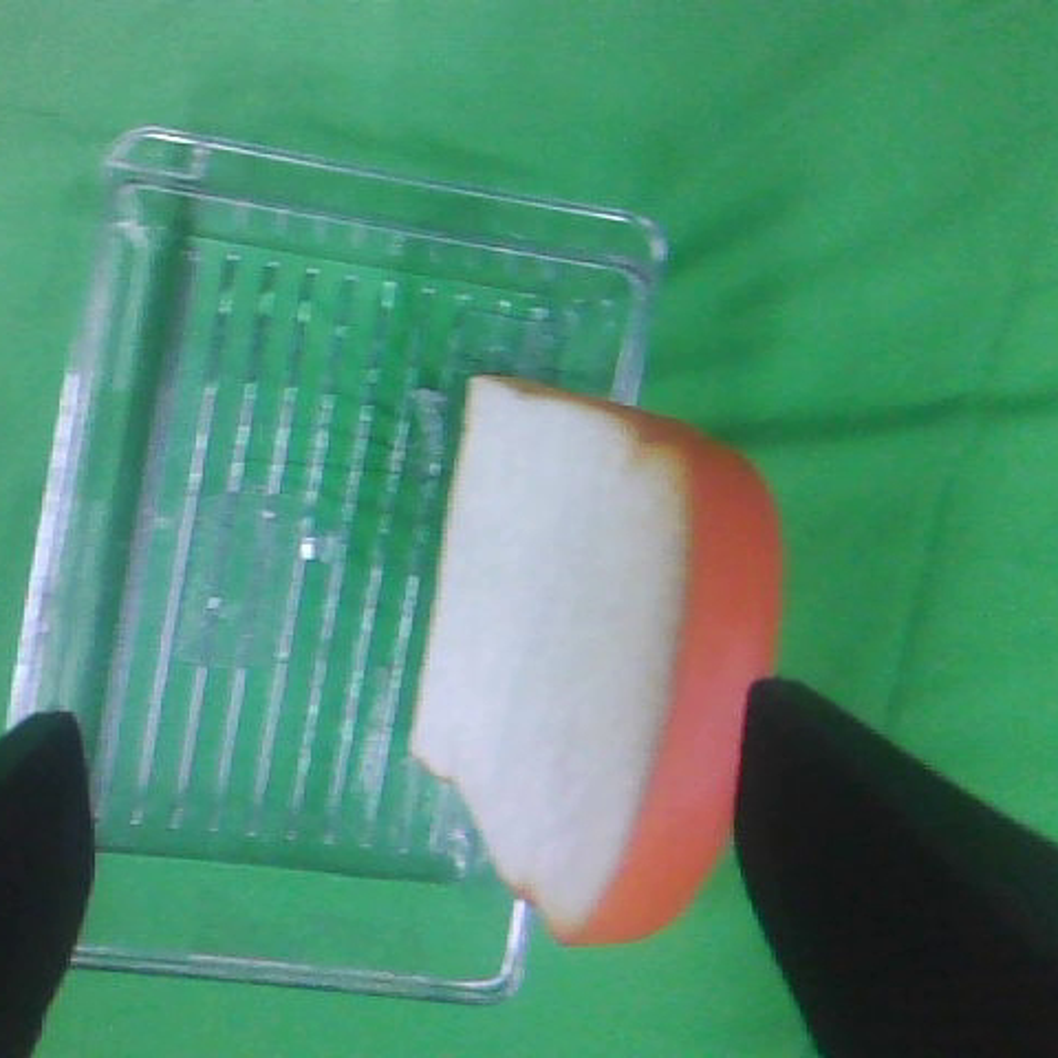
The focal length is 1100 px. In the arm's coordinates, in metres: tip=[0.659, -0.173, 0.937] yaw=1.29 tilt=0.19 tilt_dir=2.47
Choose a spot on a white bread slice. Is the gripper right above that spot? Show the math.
White bread slice: pixel (602, 633)
Going straight down, the gripper lands at: (328, 466)
Error right in the picture ≈ 0.053 m
Error up in the picture ≈ -0.018 m
Picture right, in the arm's axes = (cos(yaw), sin(yaw)) = (cos(1.29), sin(1.29)) = (0.277, 0.961)
Picture up, in the arm's axes = (-sin(yaw), cos(yaw)) = (-0.961, 0.277)
Move = error right × picture right + error up × picture up = 0.053 × (0.277, 0.961) + (-0.018) × (-0.961, 0.277) = (0.032, 0.046) m
Goal = tip + move = (0.659, -0.173) + (0.032, 0.046) = (0.691, -0.127) m
Distance to move = √(0.032² + 0.046²) = 0.056 m
Lined up (within 0.02 m)? 0.056 ≥ 0.02, so no
